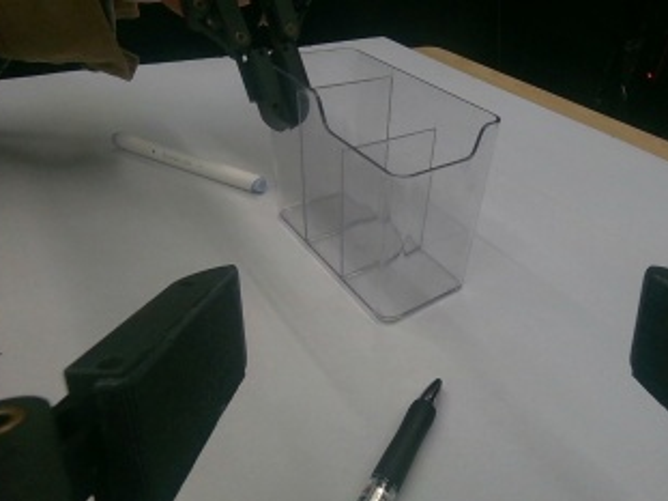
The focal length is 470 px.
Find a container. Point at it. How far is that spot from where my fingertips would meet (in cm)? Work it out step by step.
Where the fingertips would meet: pixel (425, 285), depth ~ 11.2 cm
Container: pixel (409, 203), depth ~ 20.3 cm
Ahead = object depth - fingertip depth = 20.3 - 11.2 = 9.1 cm
Right of the fingertips ~ 0.0 cm
Down from the fingertips ~ -3.0 cm
Distance = sqrt(ahead**2 + right**2 + down**2) = sqrt(9.1**2 + 0.0**2 + (-3.0)**2) = 9.6 cm
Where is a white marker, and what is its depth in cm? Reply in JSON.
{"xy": [213, 170], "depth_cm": 34.3}
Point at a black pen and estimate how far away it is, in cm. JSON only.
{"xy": [387, 478], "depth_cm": 17.3}
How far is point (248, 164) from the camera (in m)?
0.373
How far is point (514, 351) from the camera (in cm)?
23.8
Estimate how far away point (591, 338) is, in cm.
24.9
